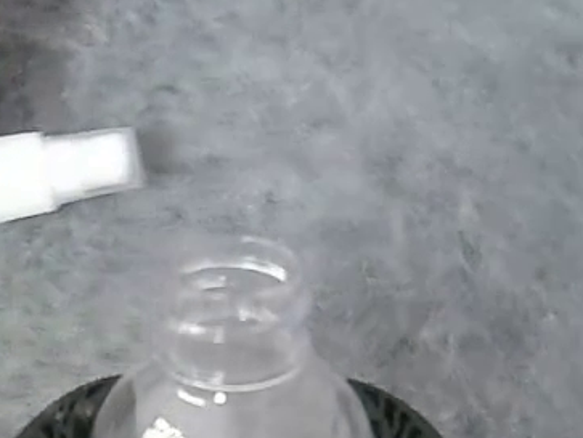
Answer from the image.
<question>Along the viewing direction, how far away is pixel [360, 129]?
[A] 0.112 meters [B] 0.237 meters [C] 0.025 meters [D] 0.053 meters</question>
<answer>[B] 0.237 meters</answer>
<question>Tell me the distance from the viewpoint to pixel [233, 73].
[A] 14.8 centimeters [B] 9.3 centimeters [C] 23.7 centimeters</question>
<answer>[C] 23.7 centimeters</answer>
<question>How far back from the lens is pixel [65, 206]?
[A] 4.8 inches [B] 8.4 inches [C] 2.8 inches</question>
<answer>[B] 8.4 inches</answer>
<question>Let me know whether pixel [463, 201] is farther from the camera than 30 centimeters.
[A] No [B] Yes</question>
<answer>[A] No</answer>
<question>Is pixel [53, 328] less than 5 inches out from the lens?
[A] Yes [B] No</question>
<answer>[B] No</answer>
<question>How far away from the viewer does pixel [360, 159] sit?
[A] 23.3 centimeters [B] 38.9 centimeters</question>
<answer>[A] 23.3 centimeters</answer>
